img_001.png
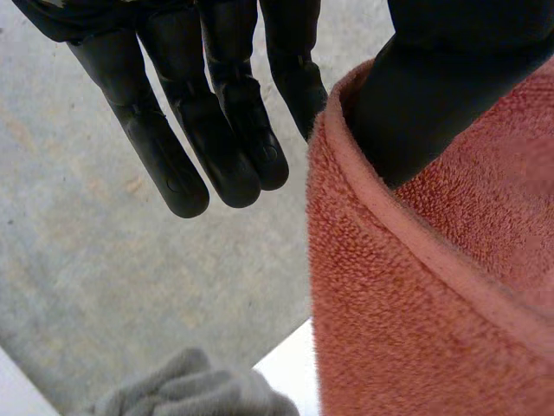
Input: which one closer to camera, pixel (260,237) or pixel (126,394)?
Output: Pixel (126,394)
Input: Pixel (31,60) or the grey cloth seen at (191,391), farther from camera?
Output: Pixel (31,60)
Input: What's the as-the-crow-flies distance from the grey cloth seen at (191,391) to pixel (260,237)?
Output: 13.7 inches
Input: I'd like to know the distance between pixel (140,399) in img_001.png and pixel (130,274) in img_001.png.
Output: 12.3 inches
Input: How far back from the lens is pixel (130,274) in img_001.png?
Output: 24.0 inches
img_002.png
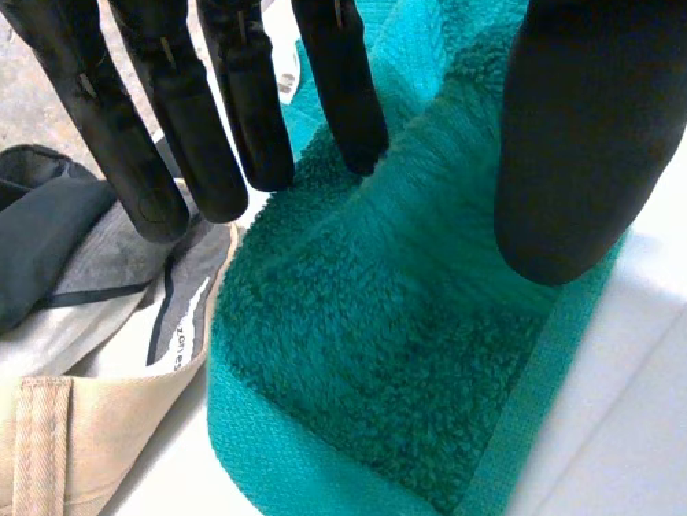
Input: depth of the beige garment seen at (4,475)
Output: 5.4 inches
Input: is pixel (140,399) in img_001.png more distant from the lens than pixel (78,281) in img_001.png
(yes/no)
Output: No
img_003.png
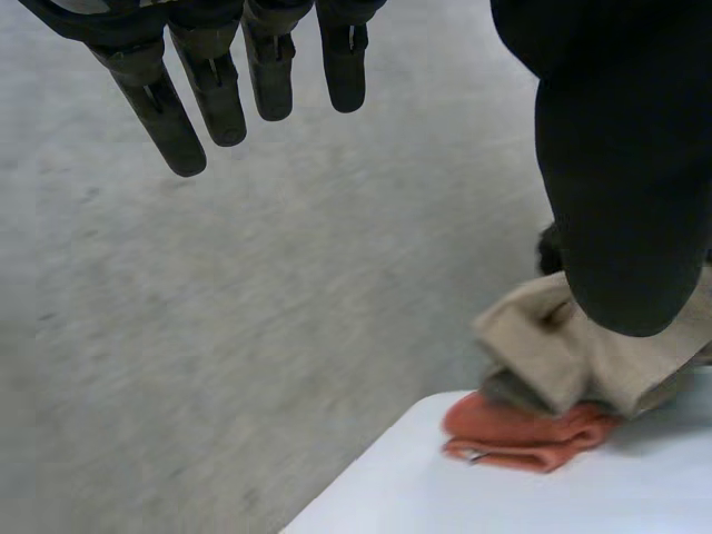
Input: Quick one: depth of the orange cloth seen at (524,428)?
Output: 21.5 inches
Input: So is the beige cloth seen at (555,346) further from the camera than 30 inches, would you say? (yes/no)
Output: No
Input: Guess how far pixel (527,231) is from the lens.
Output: 61.6 inches
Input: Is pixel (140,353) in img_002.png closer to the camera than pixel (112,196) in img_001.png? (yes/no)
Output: Yes
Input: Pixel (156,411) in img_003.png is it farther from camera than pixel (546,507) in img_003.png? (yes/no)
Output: Yes
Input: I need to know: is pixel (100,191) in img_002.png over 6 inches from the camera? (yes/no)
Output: Yes
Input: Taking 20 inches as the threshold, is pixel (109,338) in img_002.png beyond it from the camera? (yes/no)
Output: No
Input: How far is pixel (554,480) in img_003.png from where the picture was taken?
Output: 20.0 inches
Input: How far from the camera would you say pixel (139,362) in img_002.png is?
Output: 8.1 inches
